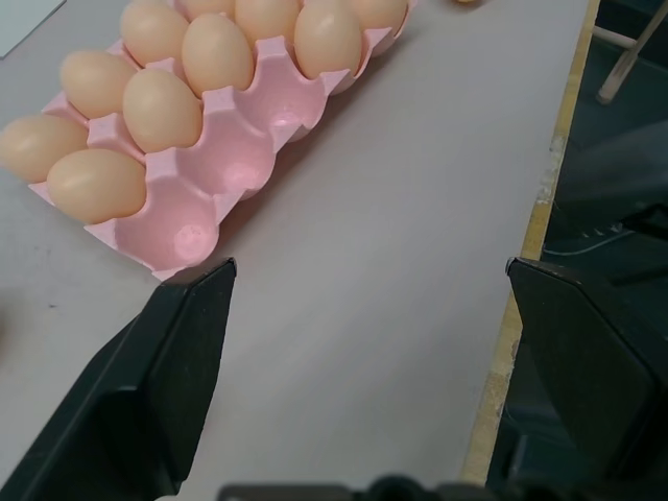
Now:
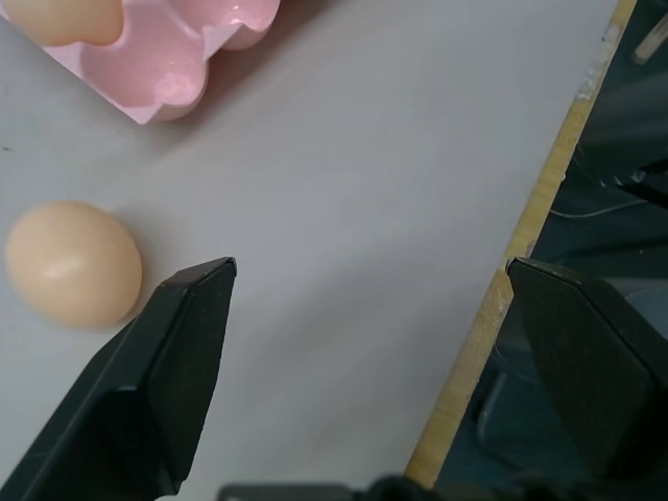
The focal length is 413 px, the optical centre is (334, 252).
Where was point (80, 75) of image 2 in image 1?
[115, 247]
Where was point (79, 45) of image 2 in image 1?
[113, 221]
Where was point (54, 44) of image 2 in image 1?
[94, 222]
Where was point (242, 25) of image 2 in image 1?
[246, 190]
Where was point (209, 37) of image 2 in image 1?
[219, 204]
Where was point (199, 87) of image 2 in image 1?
[215, 242]
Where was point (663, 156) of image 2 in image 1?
[634, 210]
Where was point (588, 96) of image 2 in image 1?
[546, 201]
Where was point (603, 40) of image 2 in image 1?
[551, 150]
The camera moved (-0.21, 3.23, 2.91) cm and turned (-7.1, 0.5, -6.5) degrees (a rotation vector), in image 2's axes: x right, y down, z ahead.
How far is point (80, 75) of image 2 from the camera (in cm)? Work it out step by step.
Same point in image 1: (115, 247)
Lens distortion: small
With the camera's turn undone = (115, 247) rotated by (7.1, -0.5, 6.5) degrees = (112, 170)
Disparity in y = 170 - 75 = 95 px
Pixels from centre = 170 - 252 = -82 px
Depth = (focal length * move down - pixels from centre * move ahead) / disparity = (413 * 3.23 - (-82) * 2.91) / 95 = (1333.99 - (-238.62)) / 95 = 1572.61 / 95 = 16.6 cm
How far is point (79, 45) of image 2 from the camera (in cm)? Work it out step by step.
Same point in image 1: (113, 221)
Lens distortion: small
With the camera's turn undone = (113, 221) rotated by (7.1, -0.5, 6.5) degrees = (112, 143)
Disparity in y = 143 - 45 = 98 px
Pixels from centre = 143 - 252 = -109 px
Depth = (focal length * move down - pixels from centre * move ahead) / disparity = (413 * 3.23 - (-109) * 2.91) / 98 = (1333.99 - (-317.19)) / 98 = 1651.18 / 98 = 16.8 cm
